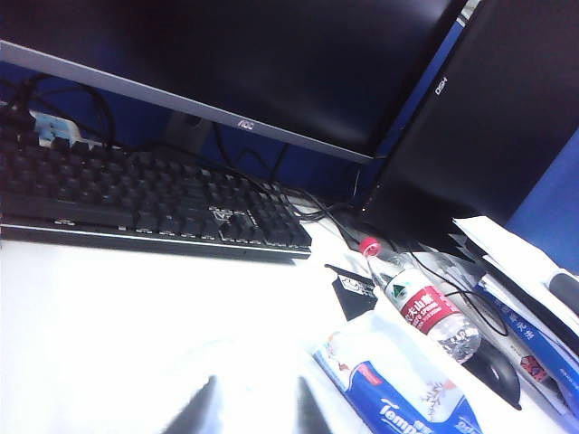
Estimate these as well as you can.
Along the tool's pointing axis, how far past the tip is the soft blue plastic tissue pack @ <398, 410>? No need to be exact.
~0.16 m
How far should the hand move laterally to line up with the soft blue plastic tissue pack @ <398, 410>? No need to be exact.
0.09 m to the right
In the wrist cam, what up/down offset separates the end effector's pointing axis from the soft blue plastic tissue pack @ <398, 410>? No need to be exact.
0.22 m down
